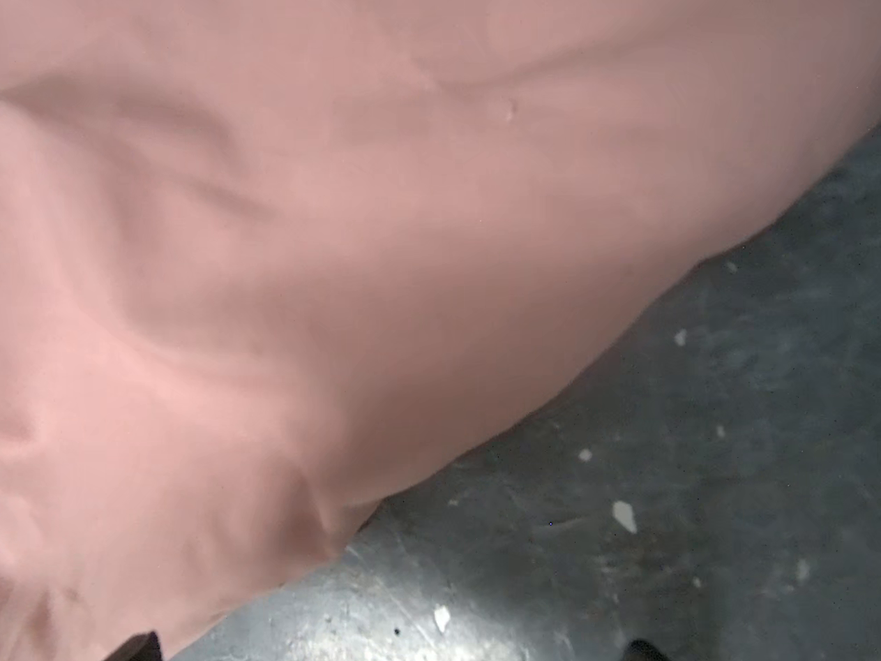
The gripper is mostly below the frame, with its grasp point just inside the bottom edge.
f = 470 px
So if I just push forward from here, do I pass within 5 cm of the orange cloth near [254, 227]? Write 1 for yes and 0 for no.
0
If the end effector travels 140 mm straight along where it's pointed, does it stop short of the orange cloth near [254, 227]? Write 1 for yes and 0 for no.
0
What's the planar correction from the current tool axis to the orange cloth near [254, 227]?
3.3 cm to the left / 6.9 cm up
